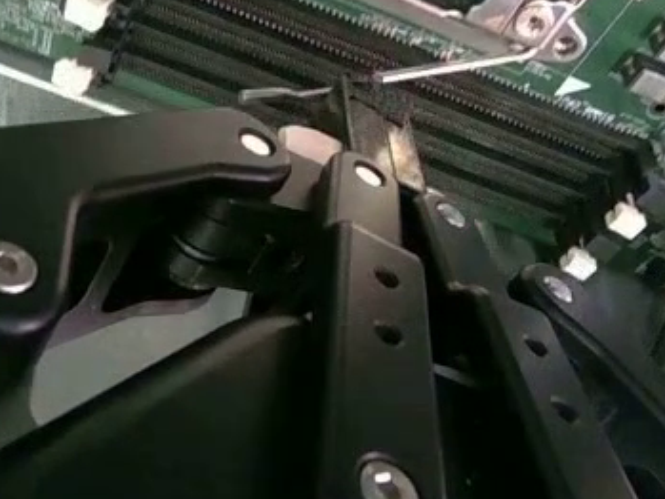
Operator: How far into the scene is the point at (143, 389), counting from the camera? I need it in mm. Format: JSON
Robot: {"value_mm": 75}
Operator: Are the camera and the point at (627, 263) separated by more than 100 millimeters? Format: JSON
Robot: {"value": true}
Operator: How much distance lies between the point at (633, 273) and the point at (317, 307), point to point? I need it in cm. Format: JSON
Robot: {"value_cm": 17.5}
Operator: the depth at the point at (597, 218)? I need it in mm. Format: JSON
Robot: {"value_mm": 202}
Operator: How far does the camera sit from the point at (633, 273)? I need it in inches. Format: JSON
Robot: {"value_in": 9.4}
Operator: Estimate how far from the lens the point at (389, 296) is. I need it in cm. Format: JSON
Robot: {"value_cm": 9.3}
